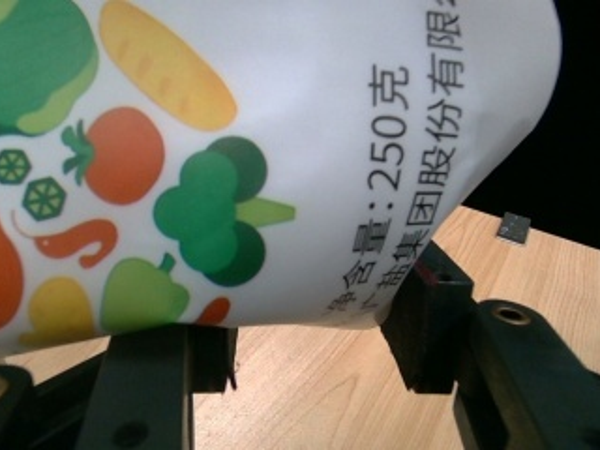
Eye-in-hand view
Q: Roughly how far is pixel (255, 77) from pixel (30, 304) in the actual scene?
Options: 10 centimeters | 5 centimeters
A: 5 centimeters
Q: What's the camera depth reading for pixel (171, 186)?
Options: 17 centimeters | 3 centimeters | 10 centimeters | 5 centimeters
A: 5 centimeters
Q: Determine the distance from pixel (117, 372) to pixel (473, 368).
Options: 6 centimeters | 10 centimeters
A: 6 centimeters
